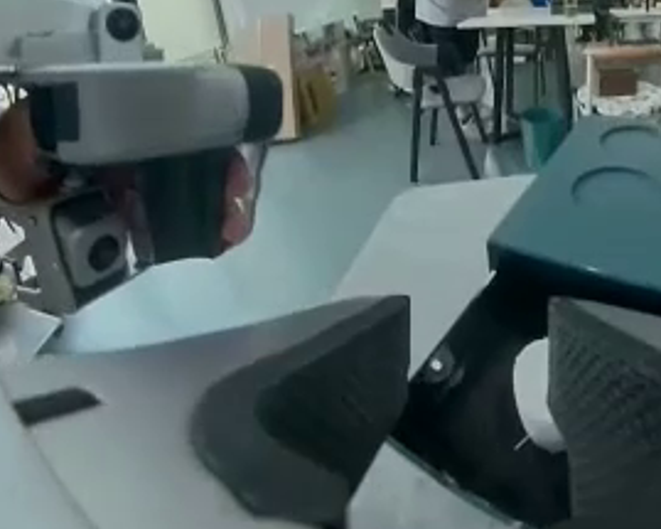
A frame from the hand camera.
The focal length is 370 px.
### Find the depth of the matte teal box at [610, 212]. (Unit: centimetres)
around 22 centimetres

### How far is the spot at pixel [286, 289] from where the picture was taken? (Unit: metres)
around 1.70 metres

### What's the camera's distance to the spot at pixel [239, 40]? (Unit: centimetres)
around 281 centimetres

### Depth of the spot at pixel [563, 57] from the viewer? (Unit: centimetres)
around 156 centimetres

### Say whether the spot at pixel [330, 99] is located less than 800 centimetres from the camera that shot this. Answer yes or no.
yes

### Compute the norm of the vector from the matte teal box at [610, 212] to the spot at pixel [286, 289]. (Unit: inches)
around 60 inches

